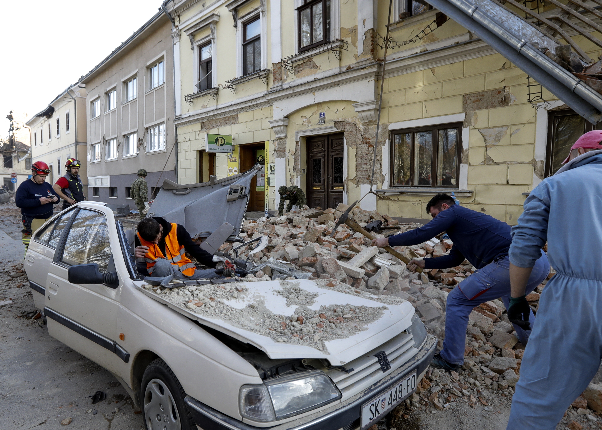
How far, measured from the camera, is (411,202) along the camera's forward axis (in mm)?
7763

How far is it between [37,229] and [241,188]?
2768 mm

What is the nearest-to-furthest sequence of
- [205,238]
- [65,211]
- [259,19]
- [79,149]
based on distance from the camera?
1. [65,211]
2. [205,238]
3. [259,19]
4. [79,149]

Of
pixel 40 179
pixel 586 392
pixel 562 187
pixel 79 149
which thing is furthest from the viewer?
pixel 79 149

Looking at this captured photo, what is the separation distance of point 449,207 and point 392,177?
518 centimetres

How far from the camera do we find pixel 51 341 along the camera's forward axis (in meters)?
3.58

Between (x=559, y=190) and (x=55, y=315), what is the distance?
352 centimetres

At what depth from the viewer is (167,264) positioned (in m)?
2.92

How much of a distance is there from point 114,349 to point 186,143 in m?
13.0

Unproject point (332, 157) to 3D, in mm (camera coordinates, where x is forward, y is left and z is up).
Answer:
(9570, -854, 1546)

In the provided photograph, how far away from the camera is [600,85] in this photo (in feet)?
14.0

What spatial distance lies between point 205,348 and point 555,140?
22.3ft

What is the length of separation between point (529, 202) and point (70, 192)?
8162mm

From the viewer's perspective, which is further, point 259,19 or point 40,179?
point 259,19

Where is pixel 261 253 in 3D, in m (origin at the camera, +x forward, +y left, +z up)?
(4.44, 0.48, -0.47)

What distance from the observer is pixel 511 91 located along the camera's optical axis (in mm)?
6372

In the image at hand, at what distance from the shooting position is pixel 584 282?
151 centimetres

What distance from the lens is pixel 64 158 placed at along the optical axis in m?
29.5

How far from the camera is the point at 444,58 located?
7139 mm

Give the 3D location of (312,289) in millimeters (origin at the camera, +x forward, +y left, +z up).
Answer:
(2613, -82, -545)

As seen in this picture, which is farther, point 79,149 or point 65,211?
point 79,149

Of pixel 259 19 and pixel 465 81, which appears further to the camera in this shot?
pixel 259 19

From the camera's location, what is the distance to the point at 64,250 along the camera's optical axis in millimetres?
3061
